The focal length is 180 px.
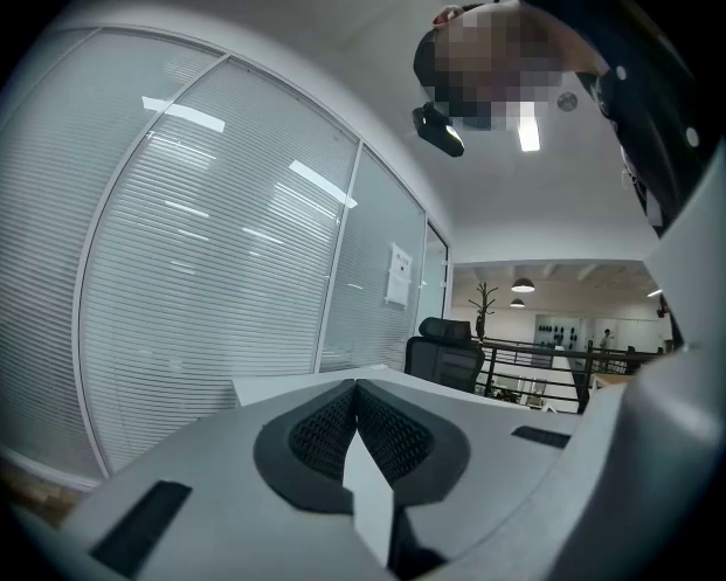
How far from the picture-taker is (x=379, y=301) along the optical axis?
1259 mm

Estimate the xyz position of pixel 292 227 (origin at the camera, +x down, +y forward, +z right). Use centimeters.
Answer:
(-30.8, 79.5, -33.8)

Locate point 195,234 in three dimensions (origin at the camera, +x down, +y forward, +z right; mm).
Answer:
(-219, 500, -631)

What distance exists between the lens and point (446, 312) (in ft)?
7.772

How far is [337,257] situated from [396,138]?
151.0 cm

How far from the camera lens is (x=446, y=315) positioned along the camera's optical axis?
2369 mm

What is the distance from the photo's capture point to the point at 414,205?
1656 millimetres

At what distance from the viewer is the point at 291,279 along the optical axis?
0.798 meters

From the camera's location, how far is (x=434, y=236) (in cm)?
209.4

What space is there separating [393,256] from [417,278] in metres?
0.461

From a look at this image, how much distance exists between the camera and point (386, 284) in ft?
4.325

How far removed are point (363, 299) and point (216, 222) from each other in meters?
0.886

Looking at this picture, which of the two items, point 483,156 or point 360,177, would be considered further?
point 483,156

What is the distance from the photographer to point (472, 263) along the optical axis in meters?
2.313

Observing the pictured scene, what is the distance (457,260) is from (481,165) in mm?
1464

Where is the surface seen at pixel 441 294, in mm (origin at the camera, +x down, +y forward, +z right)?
(46, 2316, 1072)

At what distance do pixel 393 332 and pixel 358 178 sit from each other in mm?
1184

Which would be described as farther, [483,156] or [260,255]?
[483,156]

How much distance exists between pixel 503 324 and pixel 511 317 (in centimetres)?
34.1

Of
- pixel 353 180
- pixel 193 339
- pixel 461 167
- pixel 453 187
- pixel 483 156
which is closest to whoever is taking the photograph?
pixel 193 339

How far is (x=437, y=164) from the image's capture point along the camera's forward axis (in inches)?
83.91

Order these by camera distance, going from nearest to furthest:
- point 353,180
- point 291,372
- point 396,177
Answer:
point 291,372
point 353,180
point 396,177

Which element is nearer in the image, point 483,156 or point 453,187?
point 483,156
